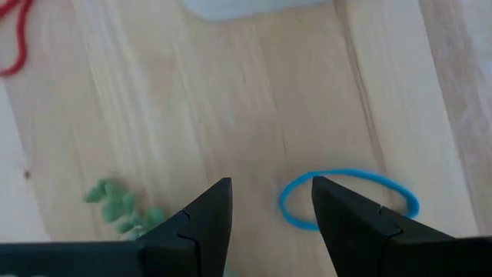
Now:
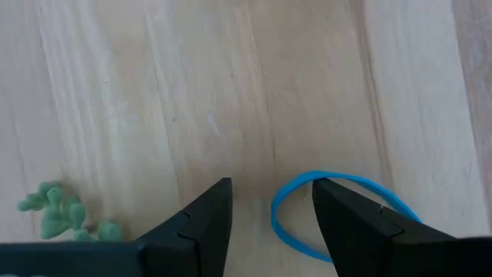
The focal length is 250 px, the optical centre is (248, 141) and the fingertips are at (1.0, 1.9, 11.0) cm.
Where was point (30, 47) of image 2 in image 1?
[80, 69]
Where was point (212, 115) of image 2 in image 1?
[231, 115]
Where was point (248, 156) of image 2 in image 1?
[263, 147]
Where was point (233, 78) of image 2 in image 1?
[245, 83]
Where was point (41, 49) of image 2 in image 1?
[88, 69]
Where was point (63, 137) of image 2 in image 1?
[111, 140]
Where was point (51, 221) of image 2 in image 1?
[109, 208]
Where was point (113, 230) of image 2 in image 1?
[157, 213]
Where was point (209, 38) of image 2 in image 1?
[224, 52]
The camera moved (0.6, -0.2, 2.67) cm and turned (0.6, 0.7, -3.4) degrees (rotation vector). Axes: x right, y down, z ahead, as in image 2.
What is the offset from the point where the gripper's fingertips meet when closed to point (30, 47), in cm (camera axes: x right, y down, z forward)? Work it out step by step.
In image 1: (80, 69)
Lens distortion: small
Without the rotation = (80, 69) rotated by (-0.6, -0.7, 3.4) degrees = (81, 61)
Disparity in x = 81 − 30 = 51 px
Pixels from centre = 81 − 248 = -167 px
Depth = (focal length × move right − pixels from centre × move ahead) ÷ disparity = (250 × 0.6 − (-167) × 2.67) ÷ 51 = (150 − (-445.89)) ÷ 51 = 595.89 ÷ 51 = 11.7 cm
Right of the camera = (x − centre x) × depth ÷ focal length = (30 − 248) × 11.7 ÷ 250 = -10.2 cm
Down from the camera = (y − centre y) × depth ÷ focal length = (47 − 141) × 11.7 ÷ 250 = -4.4 cm
From the fingertips = (right, down, depth) − fingertips = (-10.2, -4.4, 11.7) − (1.0, 1.9, 11.0) = (-11.2, -6.3, 0.7) cm
Between the fingers? no
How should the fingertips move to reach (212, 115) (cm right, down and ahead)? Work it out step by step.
In image 1: (231, 115)
Lens distortion: small
Without the rotation = (231, 115) rotated by (-0.6, -0.7, 3.4) degrees = (229, 117)
Disparity in x = 229 − 212 = 17 px
Pixels from centre = 229 − 248 = -19 px
Depth = (focal length × move right − pixels from centre × move ahead) ÷ disparity = (250 × 0.6 − (-19) × 2.67) ÷ 17 = (150 − (-50.73)) ÷ 17 = 200.73 ÷ 17 = 11.8 cm
Right of the camera = (x − centre x) × depth ÷ focal length = (212 − 248) × 11.8 ÷ 250 = -1.7 cm
Down from the camera = (y − centre y) × depth ÷ focal length = (115 − 141) × 11.8 ÷ 250 = -1.2 cm
From the fingertips = (right, down, depth) − fingertips = (-1.7, -1.2, 11.8) − (1.0, 1.9, 11.0) = (-2.7, -3.1, 0.8) cm
Between the fingers? no
